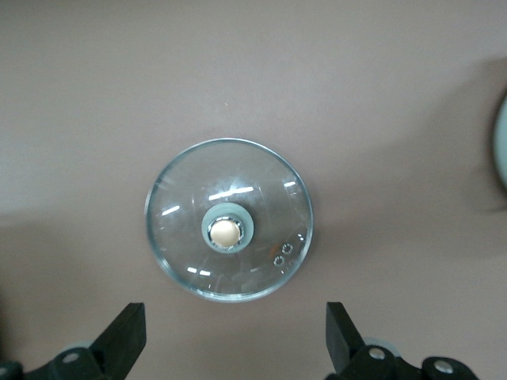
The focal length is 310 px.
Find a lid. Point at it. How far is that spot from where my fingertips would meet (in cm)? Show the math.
Where the fingertips would meet: at (236, 309), depth ≈ 16.4 cm
Lid: at (183, 229), depth ≈ 44.9 cm
Forward = object depth − fingertip depth = 44.9 − 16.4 = 28.5 cm
Right of the fingertips ≈ -9.6 cm
Down from the fingertips ≈ -0.9 cm
Distance = √(forward² + right² + down²) = √(28.5² + (-9.6)² + (-0.9)²) = 30.1 cm
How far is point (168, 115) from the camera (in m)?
0.425
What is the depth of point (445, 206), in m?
0.435
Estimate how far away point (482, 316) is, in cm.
45.8
